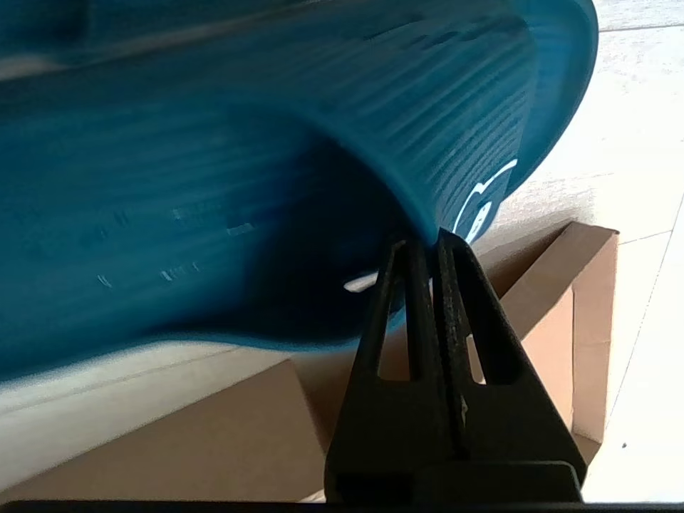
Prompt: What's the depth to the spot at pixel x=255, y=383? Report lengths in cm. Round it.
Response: 35 centimetres.

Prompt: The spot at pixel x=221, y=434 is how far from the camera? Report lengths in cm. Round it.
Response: 32 centimetres.

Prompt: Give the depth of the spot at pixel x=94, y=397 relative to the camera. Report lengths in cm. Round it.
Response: 32 centimetres.

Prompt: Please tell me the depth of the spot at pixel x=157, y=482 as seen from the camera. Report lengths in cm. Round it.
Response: 30 centimetres.

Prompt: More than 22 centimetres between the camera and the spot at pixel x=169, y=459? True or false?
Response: True.

